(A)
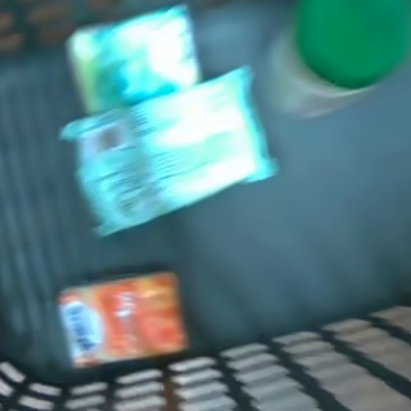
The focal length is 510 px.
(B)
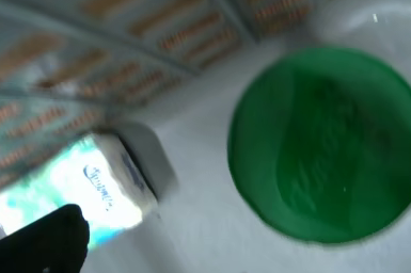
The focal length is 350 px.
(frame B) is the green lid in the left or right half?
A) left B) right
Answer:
B)
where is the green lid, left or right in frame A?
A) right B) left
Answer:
A)
